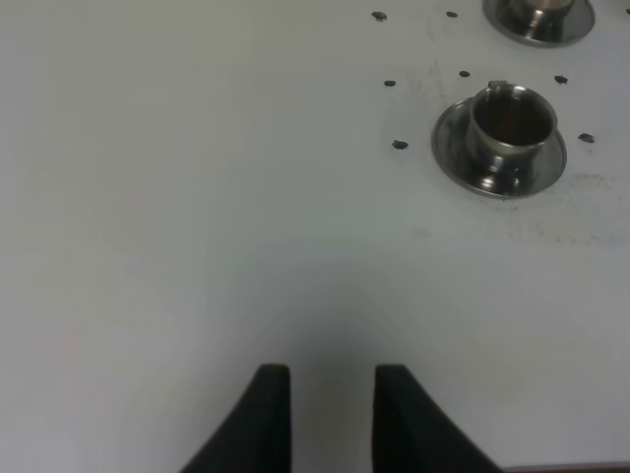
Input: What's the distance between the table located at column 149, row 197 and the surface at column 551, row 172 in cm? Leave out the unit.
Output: 26.6
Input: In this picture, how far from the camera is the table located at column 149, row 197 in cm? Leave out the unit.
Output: 38.2
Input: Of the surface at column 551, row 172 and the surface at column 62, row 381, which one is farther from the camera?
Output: surface at column 551, row 172
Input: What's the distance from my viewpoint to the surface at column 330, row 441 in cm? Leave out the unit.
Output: 30.2
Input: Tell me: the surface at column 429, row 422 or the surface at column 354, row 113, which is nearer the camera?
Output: surface at column 429, row 422
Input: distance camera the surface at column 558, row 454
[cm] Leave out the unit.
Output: 30.4
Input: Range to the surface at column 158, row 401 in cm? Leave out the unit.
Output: 31.0
